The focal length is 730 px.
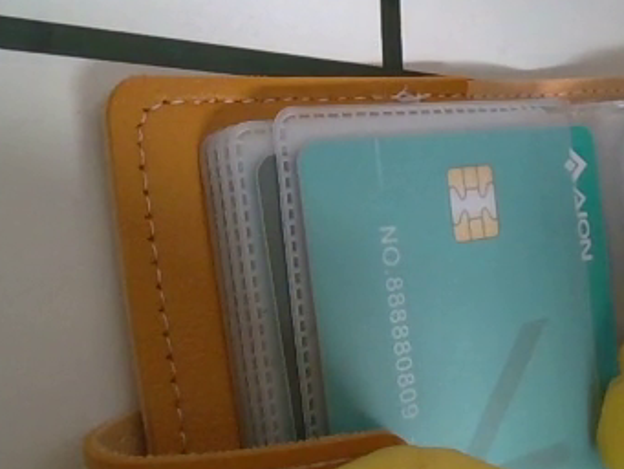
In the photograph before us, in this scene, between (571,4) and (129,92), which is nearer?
(129,92)

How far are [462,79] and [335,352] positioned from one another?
0.052m

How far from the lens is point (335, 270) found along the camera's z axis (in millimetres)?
96

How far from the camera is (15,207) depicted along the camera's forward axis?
89mm

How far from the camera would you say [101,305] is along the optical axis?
0.093m

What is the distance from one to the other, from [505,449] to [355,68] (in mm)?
63

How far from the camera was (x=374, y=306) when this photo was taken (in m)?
0.098

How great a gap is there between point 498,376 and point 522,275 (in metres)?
0.016

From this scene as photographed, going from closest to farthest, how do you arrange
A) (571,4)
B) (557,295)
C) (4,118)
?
(4,118) → (557,295) → (571,4)

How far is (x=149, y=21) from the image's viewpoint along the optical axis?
98mm

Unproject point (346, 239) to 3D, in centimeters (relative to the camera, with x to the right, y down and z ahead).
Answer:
(0.5, 0.1, 9.7)

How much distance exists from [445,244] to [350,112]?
0.92 inches

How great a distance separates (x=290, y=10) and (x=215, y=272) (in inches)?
1.63

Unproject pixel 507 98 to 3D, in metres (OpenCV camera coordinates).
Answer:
(0.034, -0.024, 0.122)

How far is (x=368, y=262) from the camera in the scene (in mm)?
98

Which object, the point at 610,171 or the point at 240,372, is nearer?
the point at 240,372

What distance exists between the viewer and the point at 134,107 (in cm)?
9.1

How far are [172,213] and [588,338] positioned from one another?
0.069 metres

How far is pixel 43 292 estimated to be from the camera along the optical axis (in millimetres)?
90

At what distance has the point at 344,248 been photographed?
97 millimetres

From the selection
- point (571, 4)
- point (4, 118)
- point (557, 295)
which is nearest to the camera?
point (4, 118)

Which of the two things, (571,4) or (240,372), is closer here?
(240,372)

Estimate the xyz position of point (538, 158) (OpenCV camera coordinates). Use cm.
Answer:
(3.6, -1.2, 11.2)
